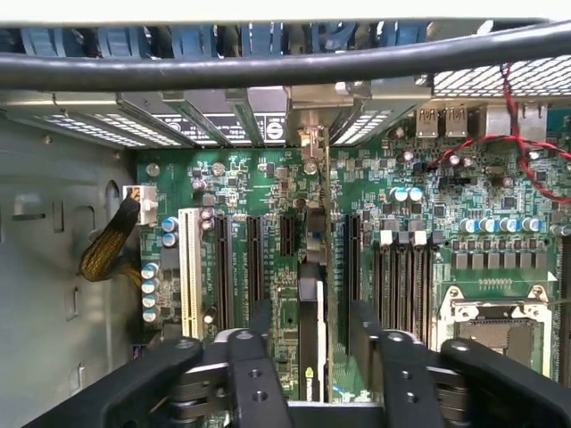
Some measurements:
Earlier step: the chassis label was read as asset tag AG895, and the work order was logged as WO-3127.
Distance of pixel (215, 327) from the lens?
Answer: 227 millimetres
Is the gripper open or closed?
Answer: It's open
How much distance lies between the green motherboard seen at (242, 178) and pixel (38, 247), point to point?
Answer: 117 millimetres
Range to pixel (430, 282)?
Answer: 224 millimetres
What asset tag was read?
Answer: AG895
Could you check if the green motherboard seen at (242, 178) is closer to the camera than 310 millimetres? (Y/N)
Answer: Y
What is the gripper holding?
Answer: Nothing, as far as can be seen
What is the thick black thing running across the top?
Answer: It is a thick black cable.
